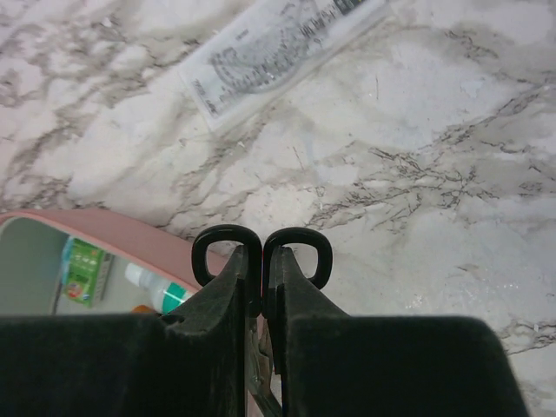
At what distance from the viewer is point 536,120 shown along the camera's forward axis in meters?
0.241

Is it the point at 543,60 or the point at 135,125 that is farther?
the point at 135,125

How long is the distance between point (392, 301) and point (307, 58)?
0.208 m

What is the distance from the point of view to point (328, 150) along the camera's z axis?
280 millimetres

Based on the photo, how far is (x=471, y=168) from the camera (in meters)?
0.252

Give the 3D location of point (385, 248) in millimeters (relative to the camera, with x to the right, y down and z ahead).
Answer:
(83, 30, 269)

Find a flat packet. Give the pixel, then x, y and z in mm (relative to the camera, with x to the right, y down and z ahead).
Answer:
[278,52], at (-1, -134, 289)

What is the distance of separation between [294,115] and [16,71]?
320 millimetres

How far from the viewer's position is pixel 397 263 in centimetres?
26.6

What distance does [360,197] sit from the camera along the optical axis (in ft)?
0.898

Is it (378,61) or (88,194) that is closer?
(378,61)

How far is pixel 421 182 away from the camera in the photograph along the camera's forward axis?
261mm

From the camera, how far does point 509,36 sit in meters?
0.246

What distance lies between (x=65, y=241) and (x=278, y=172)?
22.0 cm

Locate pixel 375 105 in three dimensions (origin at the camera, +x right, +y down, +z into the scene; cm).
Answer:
(7.6, -8.3, 27.0)

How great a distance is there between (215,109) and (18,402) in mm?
296

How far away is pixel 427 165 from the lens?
0.260 metres

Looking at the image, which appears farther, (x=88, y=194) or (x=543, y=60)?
(x=88, y=194)
